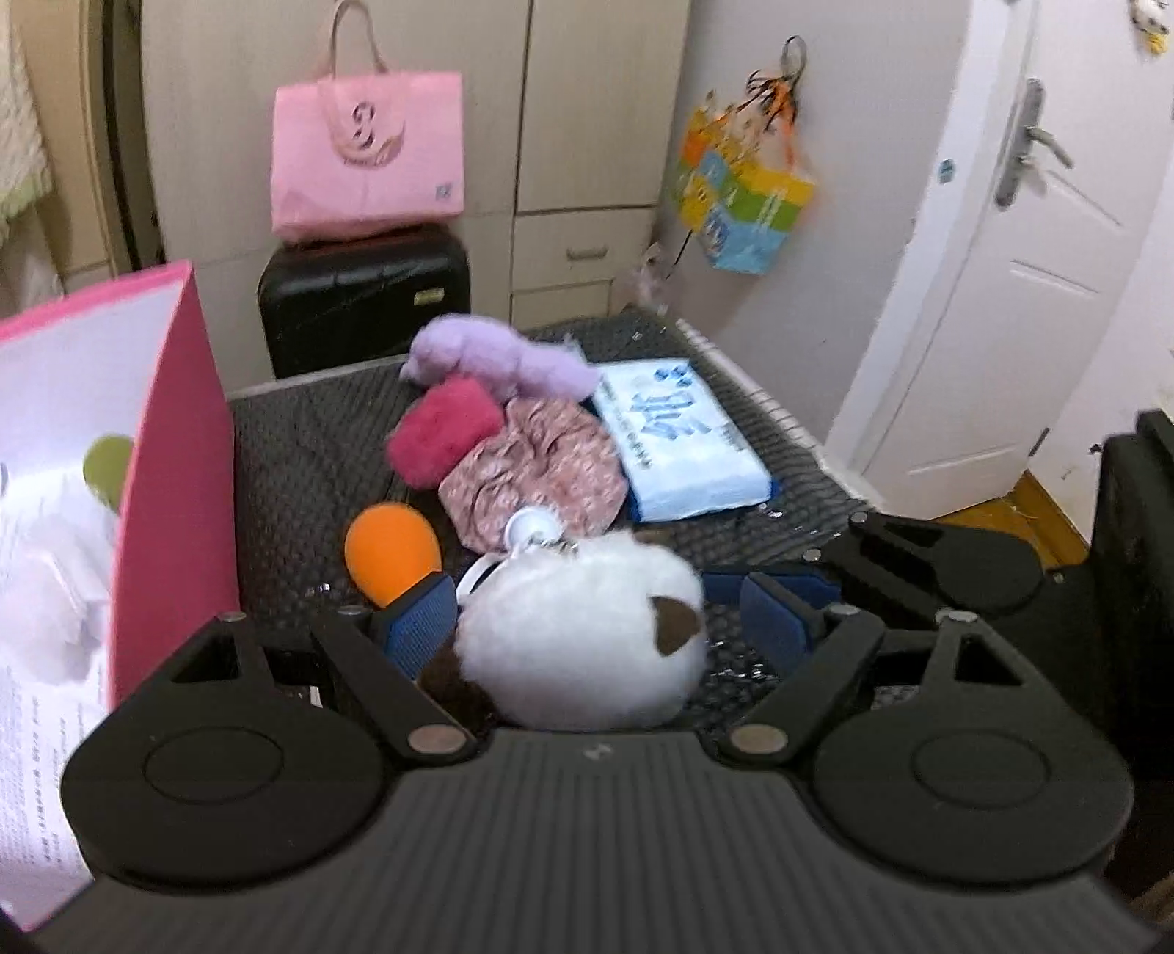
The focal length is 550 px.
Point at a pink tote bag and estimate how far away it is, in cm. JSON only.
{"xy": [367, 157], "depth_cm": 70.8}
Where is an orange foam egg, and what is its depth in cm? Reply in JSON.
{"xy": [392, 553], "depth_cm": 20.3}
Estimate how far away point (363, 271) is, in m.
0.752
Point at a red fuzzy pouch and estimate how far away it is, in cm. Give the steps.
Location: (443, 432)
Endpoints: (395, 471), (487, 389)
Span in pixels = √((487 - 395)² + (471 - 389)²) = 123 px
Physical span ≈ 6.0 cm
Distance from the camera = focal length · physical span / span in pixels = 550 · 6.0 / 123 = 26.8 cm
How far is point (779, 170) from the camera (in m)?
0.720
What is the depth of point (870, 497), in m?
0.320
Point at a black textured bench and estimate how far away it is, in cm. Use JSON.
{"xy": [308, 441], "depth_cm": 28.7}
